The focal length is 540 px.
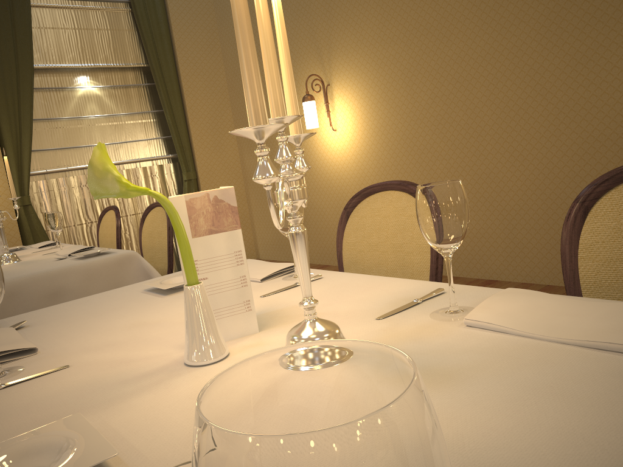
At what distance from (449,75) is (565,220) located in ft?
9.54

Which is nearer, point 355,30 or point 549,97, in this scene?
point 549,97

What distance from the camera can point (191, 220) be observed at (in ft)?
3.08

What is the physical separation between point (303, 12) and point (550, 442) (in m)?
4.92

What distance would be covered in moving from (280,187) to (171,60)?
5545 mm

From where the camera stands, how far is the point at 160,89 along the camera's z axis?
5.68 meters

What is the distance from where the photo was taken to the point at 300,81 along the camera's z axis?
514 centimetres

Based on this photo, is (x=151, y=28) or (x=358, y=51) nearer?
(x=358, y=51)

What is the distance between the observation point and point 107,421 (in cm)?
72

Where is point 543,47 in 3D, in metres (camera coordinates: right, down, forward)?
(1.42, -1.14, 3.30)

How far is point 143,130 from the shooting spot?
5.80 metres

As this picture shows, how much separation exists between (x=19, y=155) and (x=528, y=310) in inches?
201

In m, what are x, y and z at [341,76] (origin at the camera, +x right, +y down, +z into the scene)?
(0.26, -1.37, 4.70)

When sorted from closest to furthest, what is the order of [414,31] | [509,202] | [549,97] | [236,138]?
[549,97] < [509,202] < [414,31] < [236,138]

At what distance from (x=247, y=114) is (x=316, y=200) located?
4.71 metres

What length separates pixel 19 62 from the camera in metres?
4.87

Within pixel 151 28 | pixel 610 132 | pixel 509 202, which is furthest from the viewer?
pixel 151 28

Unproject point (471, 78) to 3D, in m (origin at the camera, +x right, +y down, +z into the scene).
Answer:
(1.10, -1.07, 3.72)

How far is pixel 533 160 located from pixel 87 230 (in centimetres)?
417

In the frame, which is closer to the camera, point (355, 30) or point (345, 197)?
point (355, 30)

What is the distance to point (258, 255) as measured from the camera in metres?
6.37

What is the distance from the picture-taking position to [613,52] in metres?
3.00

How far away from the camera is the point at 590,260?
1.15m
